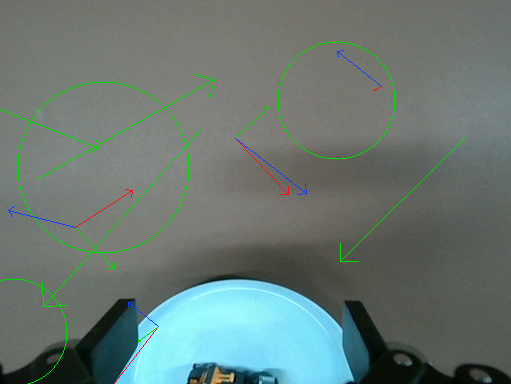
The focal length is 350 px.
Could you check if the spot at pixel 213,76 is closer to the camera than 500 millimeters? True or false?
True
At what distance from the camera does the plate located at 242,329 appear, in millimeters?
The camera is separated from the plate located at 242,329 by 266 millimeters.
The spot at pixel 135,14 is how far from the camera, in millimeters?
The camera is separated from the spot at pixel 135,14 by 251 millimeters.
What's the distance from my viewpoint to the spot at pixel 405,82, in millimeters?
Looking through the camera, the spot at pixel 405,82 is about 252 millimeters away.
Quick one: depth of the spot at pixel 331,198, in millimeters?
From the viewpoint of this photo, the spot at pixel 331,198 is 260 millimeters away.
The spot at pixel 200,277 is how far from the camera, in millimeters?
The depth at the spot at pixel 200,277 is 267 millimeters.
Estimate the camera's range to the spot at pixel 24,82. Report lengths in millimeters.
The distance from the camera to the spot at pixel 24,82 is 256 millimeters.
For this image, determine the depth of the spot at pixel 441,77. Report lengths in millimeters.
The spot at pixel 441,77 is at a depth of 251 millimeters.
